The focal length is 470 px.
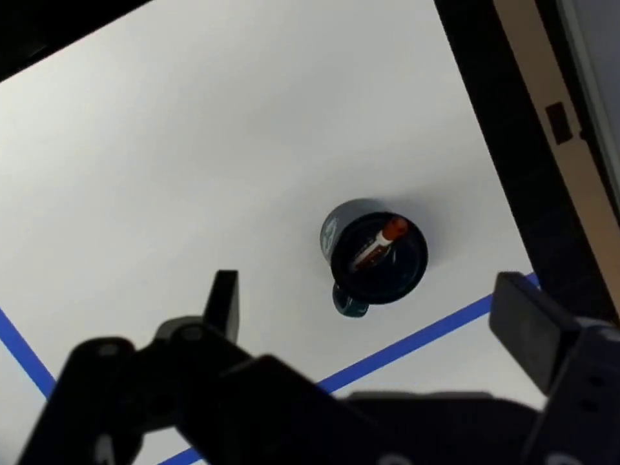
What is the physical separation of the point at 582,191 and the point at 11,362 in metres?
1.52

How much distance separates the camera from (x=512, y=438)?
8.8 centimetres

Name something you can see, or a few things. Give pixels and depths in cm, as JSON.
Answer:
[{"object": "border lines", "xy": [400, 347], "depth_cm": 64.4}, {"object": "marker", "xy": [380, 245], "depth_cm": 50.6}, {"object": "cup", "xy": [341, 227], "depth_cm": 50.7}]

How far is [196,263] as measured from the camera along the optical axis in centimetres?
56.5

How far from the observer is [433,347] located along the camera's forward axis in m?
0.66

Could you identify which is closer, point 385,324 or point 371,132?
point 371,132

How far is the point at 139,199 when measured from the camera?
53.3 cm

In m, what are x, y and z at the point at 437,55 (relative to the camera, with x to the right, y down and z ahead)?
(0.143, -0.200, 0.550)

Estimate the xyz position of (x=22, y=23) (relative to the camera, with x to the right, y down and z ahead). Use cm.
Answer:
(-73.2, -53.2, 115.5)

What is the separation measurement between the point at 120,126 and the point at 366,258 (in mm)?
309

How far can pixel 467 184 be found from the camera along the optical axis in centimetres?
59.5

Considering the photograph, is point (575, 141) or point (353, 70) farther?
point (575, 141)

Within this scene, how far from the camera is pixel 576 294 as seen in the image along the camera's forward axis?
1574 millimetres

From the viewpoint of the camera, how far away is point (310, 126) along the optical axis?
0.55 meters

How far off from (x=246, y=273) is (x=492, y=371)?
374mm

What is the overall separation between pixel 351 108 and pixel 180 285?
29.1 cm

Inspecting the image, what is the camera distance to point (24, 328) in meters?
0.55

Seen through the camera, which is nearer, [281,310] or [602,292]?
[281,310]
